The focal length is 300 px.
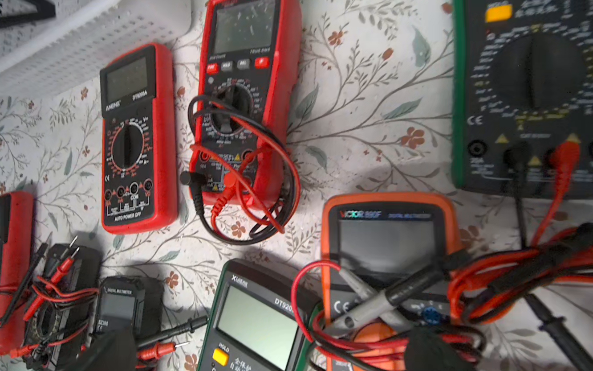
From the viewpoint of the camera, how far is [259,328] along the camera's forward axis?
0.237m

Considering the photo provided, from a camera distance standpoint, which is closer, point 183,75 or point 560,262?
point 560,262

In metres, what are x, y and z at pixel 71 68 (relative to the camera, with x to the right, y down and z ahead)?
(-0.273, -0.132, 0.336)

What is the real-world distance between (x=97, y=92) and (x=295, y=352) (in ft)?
1.306

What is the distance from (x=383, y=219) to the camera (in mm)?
201

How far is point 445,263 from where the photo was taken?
0.160m

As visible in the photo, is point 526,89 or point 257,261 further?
point 257,261

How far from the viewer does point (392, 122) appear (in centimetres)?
24.9

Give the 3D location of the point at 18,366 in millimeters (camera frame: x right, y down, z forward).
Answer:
(-362, 218, 366)

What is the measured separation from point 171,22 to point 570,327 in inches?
15.61

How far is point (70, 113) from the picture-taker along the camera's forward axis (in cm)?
40.3

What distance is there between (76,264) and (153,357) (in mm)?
135

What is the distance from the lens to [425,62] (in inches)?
9.68

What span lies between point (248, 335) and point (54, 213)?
336 millimetres

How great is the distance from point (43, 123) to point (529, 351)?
1.970 feet

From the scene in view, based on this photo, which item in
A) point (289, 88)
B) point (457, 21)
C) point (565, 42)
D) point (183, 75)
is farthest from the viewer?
point (183, 75)

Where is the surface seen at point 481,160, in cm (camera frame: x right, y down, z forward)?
(11.7, -1.5, 20.1)

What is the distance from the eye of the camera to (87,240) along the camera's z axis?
356 millimetres

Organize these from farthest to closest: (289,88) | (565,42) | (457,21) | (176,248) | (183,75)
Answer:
(183,75)
(176,248)
(289,88)
(457,21)
(565,42)

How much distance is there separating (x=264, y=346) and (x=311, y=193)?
0.392 feet

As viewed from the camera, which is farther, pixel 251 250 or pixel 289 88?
pixel 251 250

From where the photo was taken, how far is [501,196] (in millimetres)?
217

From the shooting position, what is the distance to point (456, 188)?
21.7 cm
